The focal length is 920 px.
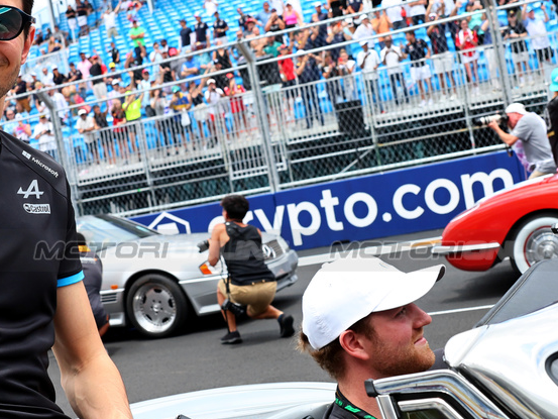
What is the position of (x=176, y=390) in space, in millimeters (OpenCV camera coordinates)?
(-808, 1421, 7169)

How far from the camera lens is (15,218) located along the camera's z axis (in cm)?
193

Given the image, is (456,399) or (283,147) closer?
(456,399)

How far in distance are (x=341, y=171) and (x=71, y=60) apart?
56.2 ft

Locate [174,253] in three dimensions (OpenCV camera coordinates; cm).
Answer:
(-113, 48, 994)

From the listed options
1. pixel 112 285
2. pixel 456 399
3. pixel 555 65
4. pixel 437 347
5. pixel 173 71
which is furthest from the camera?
pixel 173 71

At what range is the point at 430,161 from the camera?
12871mm

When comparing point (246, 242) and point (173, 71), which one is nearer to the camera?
point (246, 242)

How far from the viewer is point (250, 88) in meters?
13.8

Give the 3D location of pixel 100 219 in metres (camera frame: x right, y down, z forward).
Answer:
(-2.16, 0.13, 11.15)

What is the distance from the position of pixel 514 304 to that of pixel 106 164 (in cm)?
1329

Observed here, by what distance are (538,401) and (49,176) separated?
130 centimetres

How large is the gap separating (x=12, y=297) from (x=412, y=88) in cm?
1144

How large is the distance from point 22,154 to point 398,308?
1.00 metres

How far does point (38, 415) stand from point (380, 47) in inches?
470

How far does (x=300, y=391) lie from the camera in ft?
10.7

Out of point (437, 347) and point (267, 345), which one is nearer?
point (437, 347)

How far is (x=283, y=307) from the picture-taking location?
32.6ft

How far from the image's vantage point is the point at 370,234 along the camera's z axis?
517 inches

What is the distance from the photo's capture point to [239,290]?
8.72 metres

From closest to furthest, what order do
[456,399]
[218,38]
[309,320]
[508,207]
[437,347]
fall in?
[456,399] → [309,320] → [437,347] → [508,207] → [218,38]

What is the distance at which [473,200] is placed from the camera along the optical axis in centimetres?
1252

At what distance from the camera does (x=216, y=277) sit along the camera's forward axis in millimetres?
9575
